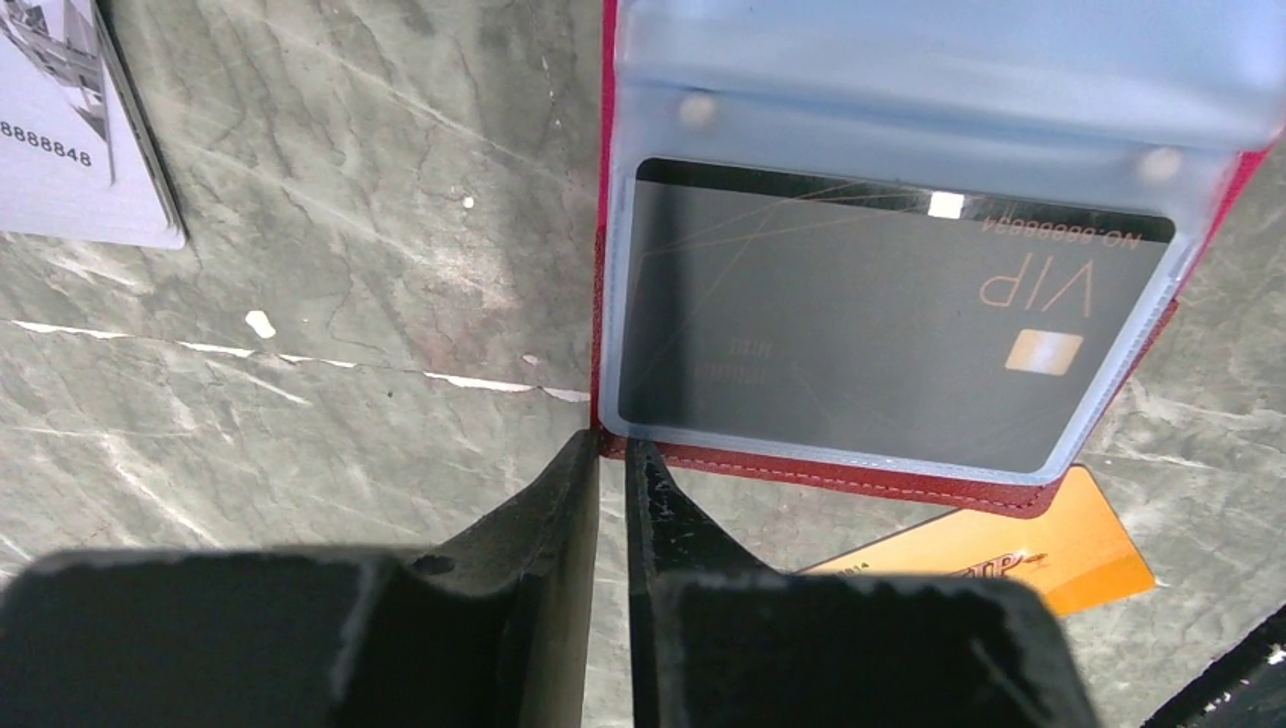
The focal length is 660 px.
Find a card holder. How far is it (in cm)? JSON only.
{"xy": [1078, 166], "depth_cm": 9.9}
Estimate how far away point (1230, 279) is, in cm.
11.6
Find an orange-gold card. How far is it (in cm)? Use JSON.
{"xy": [1065, 552], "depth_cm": 16.2}
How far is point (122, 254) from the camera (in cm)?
13.7
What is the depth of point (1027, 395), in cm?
12.1
